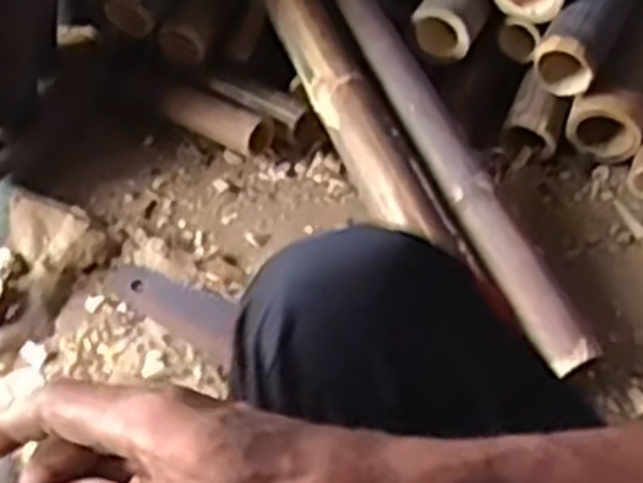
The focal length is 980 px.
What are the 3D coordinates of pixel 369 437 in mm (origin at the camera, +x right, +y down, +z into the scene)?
(18, 72, 371)

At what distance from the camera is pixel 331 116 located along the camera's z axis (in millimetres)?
932

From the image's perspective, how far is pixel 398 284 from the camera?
1.450 ft

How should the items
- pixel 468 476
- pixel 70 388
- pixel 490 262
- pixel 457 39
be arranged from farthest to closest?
pixel 457 39 > pixel 490 262 > pixel 70 388 > pixel 468 476

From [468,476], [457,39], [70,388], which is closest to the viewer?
[468,476]

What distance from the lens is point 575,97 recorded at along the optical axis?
0.952m

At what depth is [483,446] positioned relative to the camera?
0.369m

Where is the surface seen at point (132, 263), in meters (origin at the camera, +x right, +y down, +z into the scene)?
(-0.179, 0.020, 0.959)

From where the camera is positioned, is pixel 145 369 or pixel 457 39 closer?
pixel 145 369

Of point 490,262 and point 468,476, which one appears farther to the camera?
point 490,262

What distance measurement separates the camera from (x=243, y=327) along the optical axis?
1.423 feet

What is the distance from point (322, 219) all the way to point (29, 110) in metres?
0.366

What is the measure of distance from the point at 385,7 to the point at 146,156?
0.303 meters

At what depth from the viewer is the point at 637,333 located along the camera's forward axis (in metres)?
0.877

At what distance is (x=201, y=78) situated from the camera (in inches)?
42.80

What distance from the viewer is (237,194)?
102.5 centimetres

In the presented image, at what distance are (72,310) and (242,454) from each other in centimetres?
61.4

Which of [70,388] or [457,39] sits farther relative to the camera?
[457,39]

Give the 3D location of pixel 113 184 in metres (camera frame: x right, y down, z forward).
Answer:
(-0.216, -0.061, 1.042)

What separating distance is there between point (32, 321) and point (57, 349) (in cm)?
3.7

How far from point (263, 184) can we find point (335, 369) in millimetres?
627

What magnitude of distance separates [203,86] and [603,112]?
16.98 inches

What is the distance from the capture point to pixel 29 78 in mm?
1110
